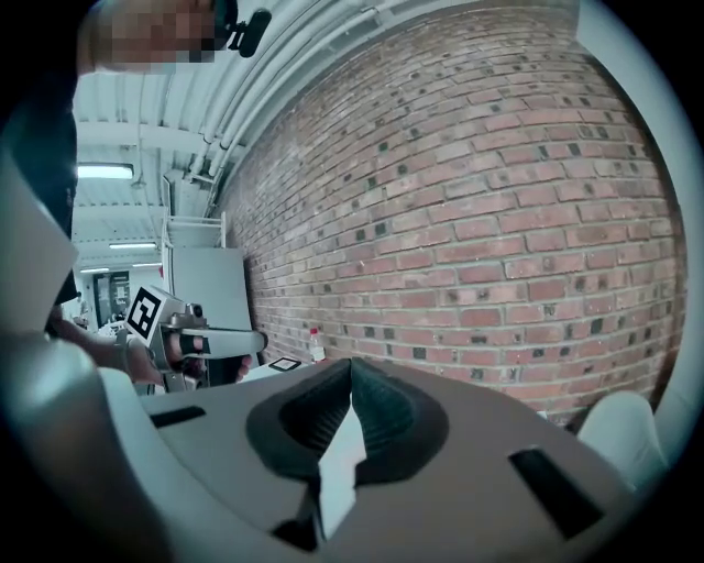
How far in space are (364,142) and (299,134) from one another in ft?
1.705

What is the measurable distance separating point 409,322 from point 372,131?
70.9 cm

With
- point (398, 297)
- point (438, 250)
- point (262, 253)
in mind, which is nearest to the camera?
point (438, 250)

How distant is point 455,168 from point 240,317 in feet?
4.835

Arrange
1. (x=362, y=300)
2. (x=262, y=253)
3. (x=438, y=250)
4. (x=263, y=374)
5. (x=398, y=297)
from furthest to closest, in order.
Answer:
(x=262, y=253), (x=263, y=374), (x=362, y=300), (x=398, y=297), (x=438, y=250)

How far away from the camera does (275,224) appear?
928 mm

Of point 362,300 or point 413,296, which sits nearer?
point 413,296

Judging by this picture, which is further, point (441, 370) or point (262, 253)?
point (262, 253)

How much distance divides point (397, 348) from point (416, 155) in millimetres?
633

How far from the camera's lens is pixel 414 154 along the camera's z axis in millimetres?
438

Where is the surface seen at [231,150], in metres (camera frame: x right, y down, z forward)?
(-1.114, -1.192, 1.098)

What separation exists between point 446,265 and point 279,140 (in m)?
1.268

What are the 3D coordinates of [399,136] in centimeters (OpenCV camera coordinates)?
(16.2, -48.6, 45.4)

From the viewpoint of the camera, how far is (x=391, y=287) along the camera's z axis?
0.532 m

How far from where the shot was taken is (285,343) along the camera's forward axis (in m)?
0.966

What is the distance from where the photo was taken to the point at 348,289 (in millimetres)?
636

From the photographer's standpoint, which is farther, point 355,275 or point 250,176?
point 250,176

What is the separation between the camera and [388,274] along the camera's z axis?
1.749 ft

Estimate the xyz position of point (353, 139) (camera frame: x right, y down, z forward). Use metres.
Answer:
(0.005, -0.569, 0.558)

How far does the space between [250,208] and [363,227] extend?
3.704ft

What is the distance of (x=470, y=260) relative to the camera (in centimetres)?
38.7

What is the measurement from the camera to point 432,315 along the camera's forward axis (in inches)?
17.98

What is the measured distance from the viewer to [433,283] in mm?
450
